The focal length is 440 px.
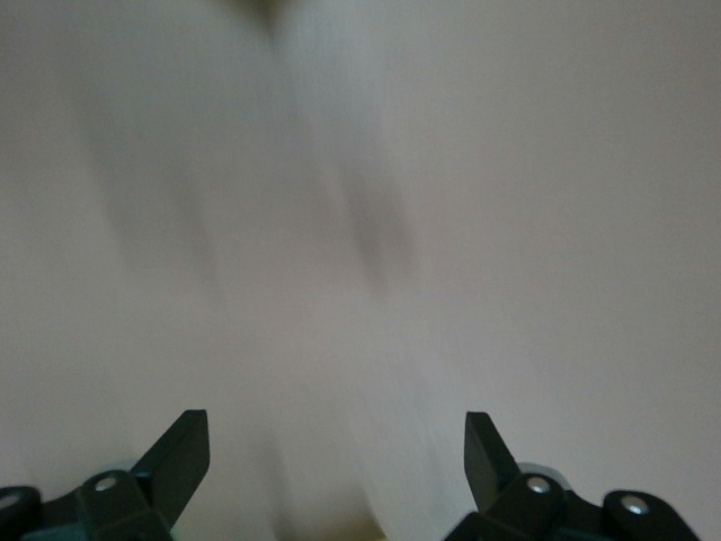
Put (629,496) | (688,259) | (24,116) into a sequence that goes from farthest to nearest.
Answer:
(688,259) → (24,116) → (629,496)

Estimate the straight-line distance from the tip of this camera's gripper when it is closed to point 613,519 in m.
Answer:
0.097

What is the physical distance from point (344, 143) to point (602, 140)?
15.1 cm

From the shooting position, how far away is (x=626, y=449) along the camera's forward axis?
0.272 metres

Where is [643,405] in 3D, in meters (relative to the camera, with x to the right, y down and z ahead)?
(0.175, 0.081, 0.270)

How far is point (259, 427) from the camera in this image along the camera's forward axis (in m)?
0.261

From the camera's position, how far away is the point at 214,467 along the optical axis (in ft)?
0.861

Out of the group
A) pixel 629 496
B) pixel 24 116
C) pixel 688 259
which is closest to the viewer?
pixel 629 496

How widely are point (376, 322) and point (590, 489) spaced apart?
174mm

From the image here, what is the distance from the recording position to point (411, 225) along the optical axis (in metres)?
0.254

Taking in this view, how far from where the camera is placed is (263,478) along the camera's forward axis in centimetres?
26.4

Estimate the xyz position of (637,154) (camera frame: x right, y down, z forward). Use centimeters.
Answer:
(16.1, -7.1, 25.6)

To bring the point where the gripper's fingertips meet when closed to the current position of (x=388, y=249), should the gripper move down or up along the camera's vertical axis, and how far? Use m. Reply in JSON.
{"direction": "up", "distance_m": 0.077}

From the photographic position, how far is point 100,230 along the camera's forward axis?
0.810 feet

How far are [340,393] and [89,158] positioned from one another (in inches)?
7.74

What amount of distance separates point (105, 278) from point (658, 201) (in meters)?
0.328

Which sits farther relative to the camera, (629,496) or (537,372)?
(537,372)

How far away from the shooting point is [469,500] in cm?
27.0

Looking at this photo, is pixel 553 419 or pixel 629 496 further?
pixel 553 419

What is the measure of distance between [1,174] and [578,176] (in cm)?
32.9

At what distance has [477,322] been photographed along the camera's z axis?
261 mm

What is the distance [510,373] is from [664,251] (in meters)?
0.118

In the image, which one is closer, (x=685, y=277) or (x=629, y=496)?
(x=629, y=496)

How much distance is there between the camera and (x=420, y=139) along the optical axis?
250mm

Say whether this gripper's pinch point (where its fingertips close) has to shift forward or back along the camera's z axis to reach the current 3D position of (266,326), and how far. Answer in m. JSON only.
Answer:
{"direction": "forward", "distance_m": 0.092}

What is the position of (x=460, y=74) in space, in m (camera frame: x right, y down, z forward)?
(0.055, -0.114, 0.247)

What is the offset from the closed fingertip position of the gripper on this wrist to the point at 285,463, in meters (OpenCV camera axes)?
(-0.037, 0.052, 0.099)
